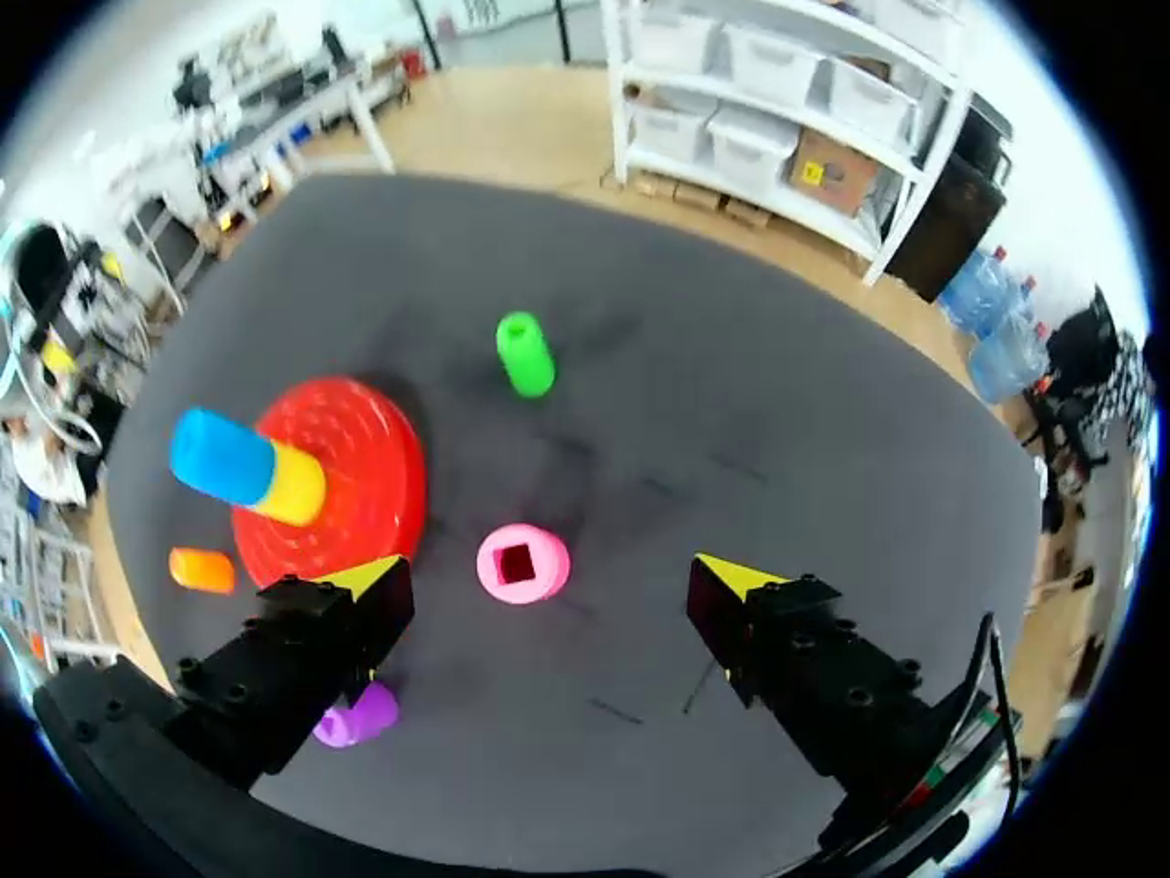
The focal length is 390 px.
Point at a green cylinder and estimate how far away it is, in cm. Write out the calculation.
Location: (531, 366)
Edges: (502, 363), (545, 346)
Apparent size = √((545 − 502)² + (363 − 346)²) = 46 px
True size ≈ 2.6 cm
Distance = focal length × true size ÷ apparent size = 390 × 2.6 ÷ 46 = 22.0 cm
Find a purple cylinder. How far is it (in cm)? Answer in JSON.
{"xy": [339, 721], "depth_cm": 13.2}
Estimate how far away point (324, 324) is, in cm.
29.8
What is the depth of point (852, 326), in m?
0.237
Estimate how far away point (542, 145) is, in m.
1.552
